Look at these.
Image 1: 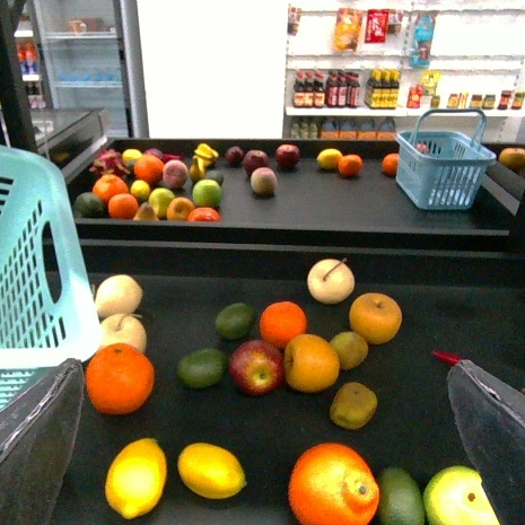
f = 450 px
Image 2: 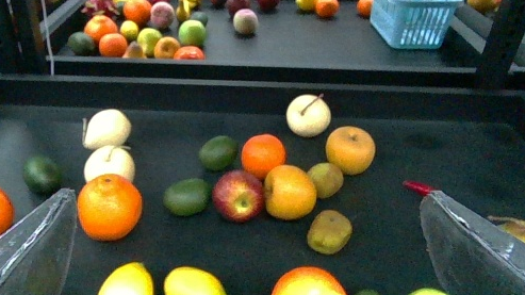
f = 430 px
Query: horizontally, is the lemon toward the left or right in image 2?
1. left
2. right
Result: 1.
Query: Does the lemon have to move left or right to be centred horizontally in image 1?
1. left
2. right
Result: 2.
